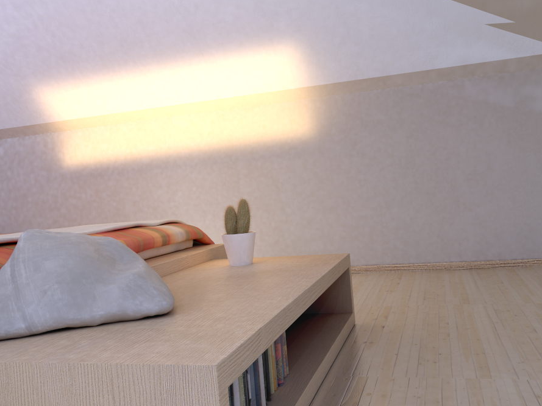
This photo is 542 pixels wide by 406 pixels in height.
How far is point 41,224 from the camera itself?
4.47 m

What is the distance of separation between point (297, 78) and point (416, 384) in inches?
99.4

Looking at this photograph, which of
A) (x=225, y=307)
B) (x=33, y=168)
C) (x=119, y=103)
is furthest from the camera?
(x=33, y=168)

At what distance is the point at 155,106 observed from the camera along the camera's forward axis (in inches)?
159

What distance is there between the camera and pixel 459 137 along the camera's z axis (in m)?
3.51

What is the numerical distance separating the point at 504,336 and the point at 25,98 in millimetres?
3766

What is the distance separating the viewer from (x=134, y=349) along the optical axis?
106 cm

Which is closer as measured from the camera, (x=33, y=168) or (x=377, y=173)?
(x=377, y=173)

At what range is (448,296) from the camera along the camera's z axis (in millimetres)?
2746

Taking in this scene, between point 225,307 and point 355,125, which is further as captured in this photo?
point 355,125

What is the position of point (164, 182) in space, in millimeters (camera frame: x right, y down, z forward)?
(-816, -154, 4136)

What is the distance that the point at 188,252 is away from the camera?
239 centimetres

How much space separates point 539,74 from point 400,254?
1434 mm

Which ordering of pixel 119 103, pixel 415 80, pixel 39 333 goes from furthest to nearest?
pixel 119 103 > pixel 415 80 > pixel 39 333

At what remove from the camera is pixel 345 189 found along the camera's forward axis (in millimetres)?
3734

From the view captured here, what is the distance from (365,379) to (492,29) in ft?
8.07

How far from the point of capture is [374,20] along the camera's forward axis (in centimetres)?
330

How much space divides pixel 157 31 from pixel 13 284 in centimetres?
265

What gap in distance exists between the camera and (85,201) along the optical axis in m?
4.34

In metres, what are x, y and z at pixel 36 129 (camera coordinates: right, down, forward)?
(-1.92, -0.60, 4.41)

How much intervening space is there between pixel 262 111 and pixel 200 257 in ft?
5.76

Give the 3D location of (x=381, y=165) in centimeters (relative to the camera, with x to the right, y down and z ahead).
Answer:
(75, -26, 366)

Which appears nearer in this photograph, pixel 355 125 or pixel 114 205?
pixel 355 125
